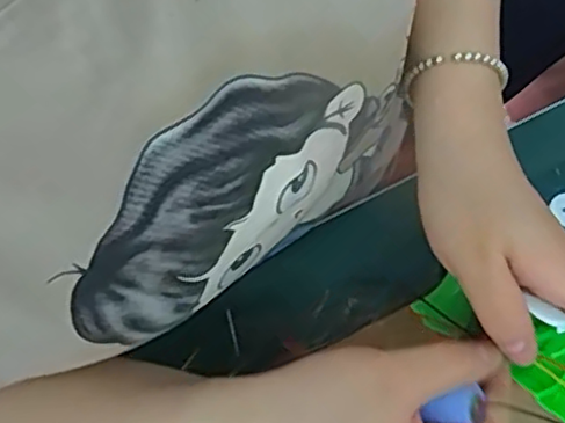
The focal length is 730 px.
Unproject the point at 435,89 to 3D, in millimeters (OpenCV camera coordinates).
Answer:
(74, -59, 343)

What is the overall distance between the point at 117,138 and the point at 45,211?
0.030 meters

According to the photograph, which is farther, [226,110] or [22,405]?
[22,405]

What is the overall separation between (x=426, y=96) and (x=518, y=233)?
0.079m

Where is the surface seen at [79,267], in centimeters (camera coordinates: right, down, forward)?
(-6.6, 1.8, 26.7)

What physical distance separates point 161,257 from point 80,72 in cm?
8.4

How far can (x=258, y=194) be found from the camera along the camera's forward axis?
0.299 metres

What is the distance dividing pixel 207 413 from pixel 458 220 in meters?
0.132

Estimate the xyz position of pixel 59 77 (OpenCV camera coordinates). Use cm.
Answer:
(-6.1, -3.9, 22.3)

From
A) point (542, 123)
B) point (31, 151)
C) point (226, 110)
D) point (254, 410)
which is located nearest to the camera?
point (31, 151)

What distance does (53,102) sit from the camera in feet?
0.745

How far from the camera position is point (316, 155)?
31.3 centimetres

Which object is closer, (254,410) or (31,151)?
(31,151)

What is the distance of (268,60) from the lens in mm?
261

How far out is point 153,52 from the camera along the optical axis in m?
0.234

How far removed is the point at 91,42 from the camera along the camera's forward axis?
0.221 meters

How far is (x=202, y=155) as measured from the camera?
278mm

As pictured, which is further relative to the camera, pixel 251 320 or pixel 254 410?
pixel 251 320

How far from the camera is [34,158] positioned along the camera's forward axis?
23.3 cm

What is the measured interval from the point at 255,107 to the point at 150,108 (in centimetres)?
4.3

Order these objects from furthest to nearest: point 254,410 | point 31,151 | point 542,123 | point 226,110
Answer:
point 542,123 → point 254,410 → point 226,110 → point 31,151

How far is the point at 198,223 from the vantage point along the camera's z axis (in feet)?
0.943

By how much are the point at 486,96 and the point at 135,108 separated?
0.594 ft
